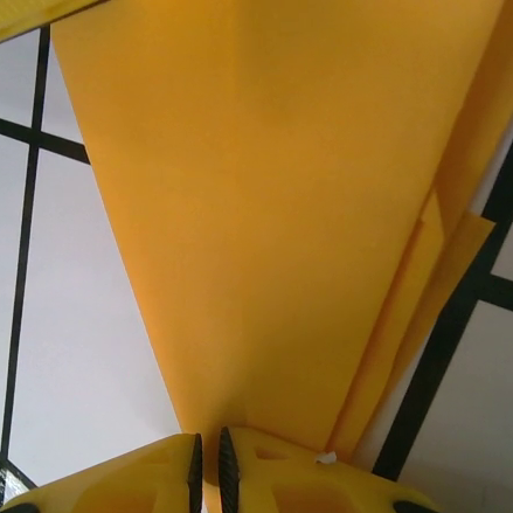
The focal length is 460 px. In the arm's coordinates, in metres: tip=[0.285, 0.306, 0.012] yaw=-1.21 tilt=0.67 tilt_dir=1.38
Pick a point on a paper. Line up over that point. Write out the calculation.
Paper: at (298, 210)
Going straight down, the gripper lands at: (221, 450)
Gap right in the picture ~ 0.018 m
Gap up in the picture ~ 0.048 m
Picture right, in the arm's axes = (cos(yaw), sin(yaw)) = (cos(-1.21), sin(-1.21)) = (0.353, -0.936)
Picture up, in the arm's axes = (-sin(yaw), cos(yaw)) = (0.936, 0.353)
Move = gap right * picture right + gap up * picture up = 0.018 * (0.353, -0.936) + 0.048 * (0.936, 0.353) = (0.051, 0.000) m
Target = tip + move = (0.285, 0.306) + (0.051, 0.000) = (0.336, 0.306) m
Distance to move = sqrt(0.051**2 + 0.000**2) = 0.051 m
Lined up before the move (within 0.02 m)? 0.051 >= 0.02, so no
